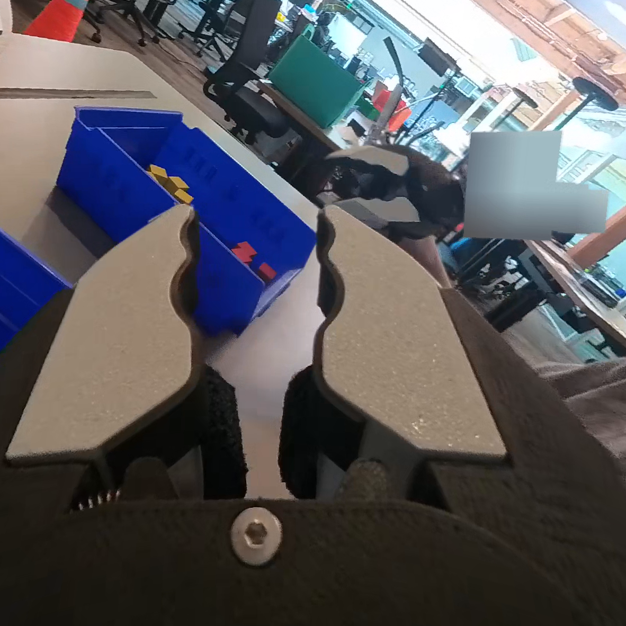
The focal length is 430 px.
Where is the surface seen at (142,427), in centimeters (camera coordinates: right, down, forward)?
(-2.7, 1.7, 6.7)

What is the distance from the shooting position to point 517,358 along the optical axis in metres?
0.08

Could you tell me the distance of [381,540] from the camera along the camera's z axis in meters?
0.06

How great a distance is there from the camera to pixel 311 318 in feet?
2.13

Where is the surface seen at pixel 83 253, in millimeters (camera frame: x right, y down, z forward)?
(-243, -64, 418)

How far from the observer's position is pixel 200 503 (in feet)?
0.18

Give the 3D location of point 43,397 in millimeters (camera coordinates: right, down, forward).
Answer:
(-44, 13, 68)

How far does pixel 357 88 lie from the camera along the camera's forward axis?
1.92 m

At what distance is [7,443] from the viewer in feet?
0.20

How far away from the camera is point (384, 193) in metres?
0.45

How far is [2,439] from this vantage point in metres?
0.06

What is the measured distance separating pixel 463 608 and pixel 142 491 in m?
0.04

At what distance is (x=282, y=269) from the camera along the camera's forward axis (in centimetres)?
62.2

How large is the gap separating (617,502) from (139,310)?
0.264 feet
